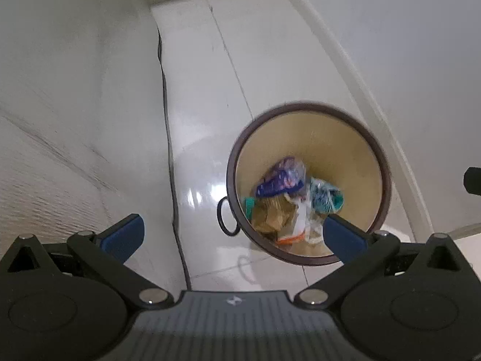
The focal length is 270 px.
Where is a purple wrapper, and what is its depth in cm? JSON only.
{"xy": [281, 179], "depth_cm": 54.0}
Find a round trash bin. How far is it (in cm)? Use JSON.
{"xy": [350, 121], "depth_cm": 40.7}
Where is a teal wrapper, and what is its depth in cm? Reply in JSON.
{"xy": [325, 197], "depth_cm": 52.4}
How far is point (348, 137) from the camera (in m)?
0.430
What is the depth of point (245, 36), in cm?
84.4
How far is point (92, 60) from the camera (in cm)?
29.8
